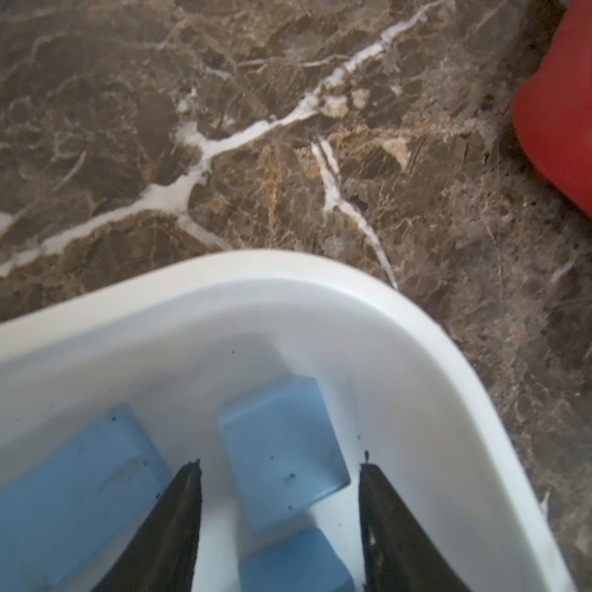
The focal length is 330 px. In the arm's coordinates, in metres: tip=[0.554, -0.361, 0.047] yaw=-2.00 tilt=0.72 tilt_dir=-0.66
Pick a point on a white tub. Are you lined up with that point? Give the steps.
White tub: pixel (424, 328)
Where the gripper would land if lowered vertically: (280, 482)
Offset right in the picture ≈ 0.022 m
Offset up in the picture ≈ 0.036 m
Picture right, in the arm's axes = (cos(yaw), sin(yaw)) = (cos(-2.00), sin(-2.00)) = (-0.416, -0.909)
Picture up, in the arm's axes = (-sin(yaw), cos(yaw)) = (0.909, -0.416)
Move = offset right × picture right + offset up × picture up = 0.022 × (-0.416, -0.909) + 0.036 × (0.909, -0.416) = (0.024, -0.035) m
New position = tip + move = (0.554, -0.361) + (0.024, -0.035) = (0.578, -0.396) m
Distance to move = √(0.024² + (-0.035)²) = 0.042 m
Lined up (within 0.02 m)? 0.042 ≥ 0.02, so no
